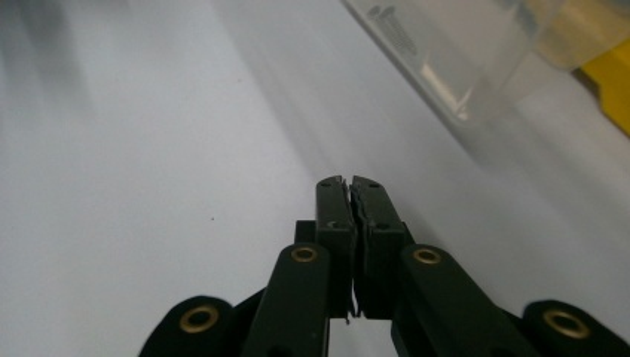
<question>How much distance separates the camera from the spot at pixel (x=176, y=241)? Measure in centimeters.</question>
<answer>14.2</answer>
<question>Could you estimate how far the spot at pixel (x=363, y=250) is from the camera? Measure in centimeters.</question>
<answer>7.8</answer>
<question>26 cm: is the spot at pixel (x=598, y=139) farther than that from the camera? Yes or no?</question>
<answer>no</answer>
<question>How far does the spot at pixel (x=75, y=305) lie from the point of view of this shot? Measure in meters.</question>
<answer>0.137</answer>
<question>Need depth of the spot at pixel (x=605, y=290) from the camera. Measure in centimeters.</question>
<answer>11.8</answer>
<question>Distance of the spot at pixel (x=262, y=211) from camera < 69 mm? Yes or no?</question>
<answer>no</answer>
